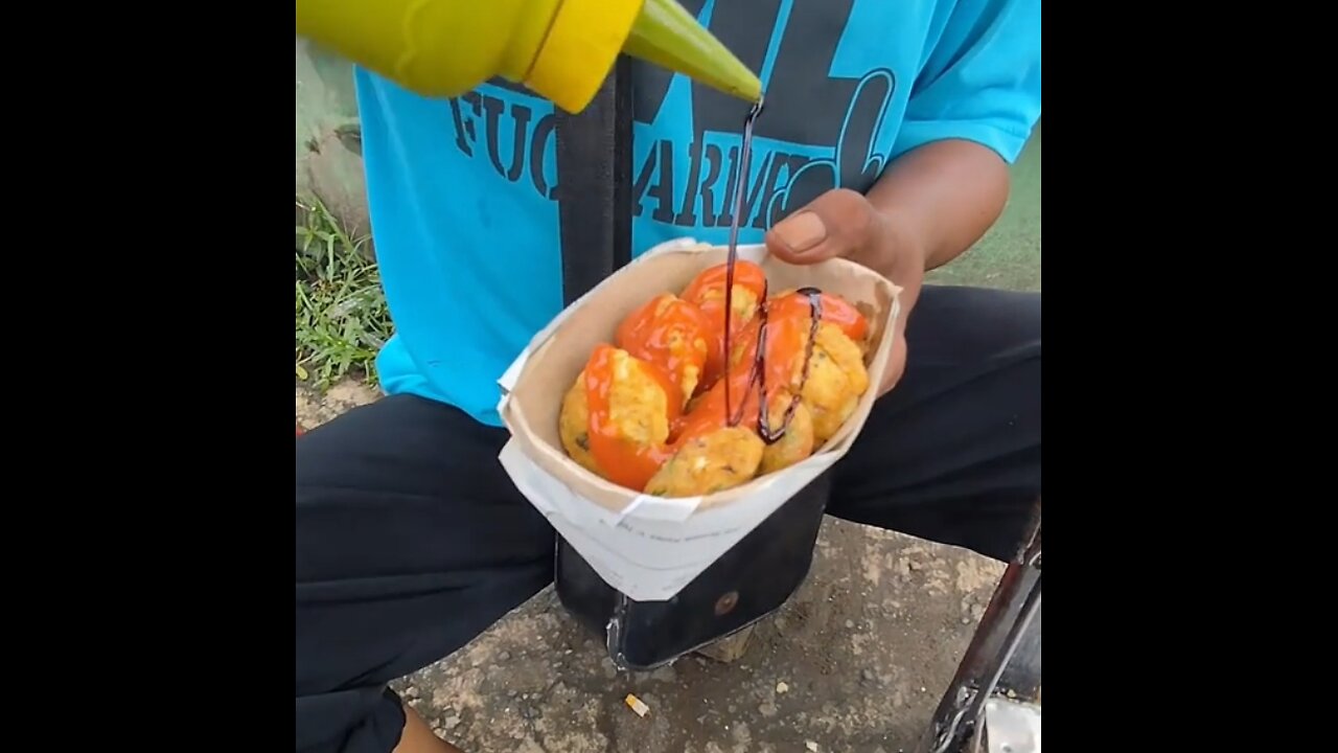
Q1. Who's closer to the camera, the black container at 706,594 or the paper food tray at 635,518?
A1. Looks like the paper food tray.

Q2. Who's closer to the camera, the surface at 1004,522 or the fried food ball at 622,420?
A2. Looks like the fried food ball at 622,420.

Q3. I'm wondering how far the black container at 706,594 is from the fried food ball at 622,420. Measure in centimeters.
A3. It's about 25.3 cm.

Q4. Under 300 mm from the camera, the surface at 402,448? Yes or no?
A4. no

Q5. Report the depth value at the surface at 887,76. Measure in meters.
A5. Its depth is about 0.670 m.

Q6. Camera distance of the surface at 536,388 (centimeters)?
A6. Close to 54.4 cm.

